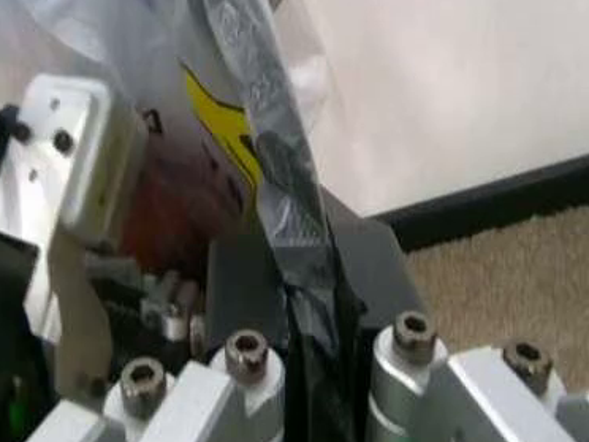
<question>How far from the camera would you say pixel [92, 130] is (centimetres)?</question>
<answer>17 centimetres.</answer>
<question>By what amount is pixel [493, 113] deeper than pixel [94, 181] (centimetres)?</question>
<answer>By about 32 centimetres.</answer>
<question>Say how far pixel [92, 130] is from pixel [456, 320]. (Unit: centimetres)</question>
<answer>It's about 44 centimetres.</answer>
<question>please estimate depth for pixel [371, 357]
(Unit: centimetres)</question>
<answer>9 centimetres.</answer>
<question>Are the camera and pixel [459, 268] separated by more than 97 centimetres?</question>
<answer>Nope</answer>
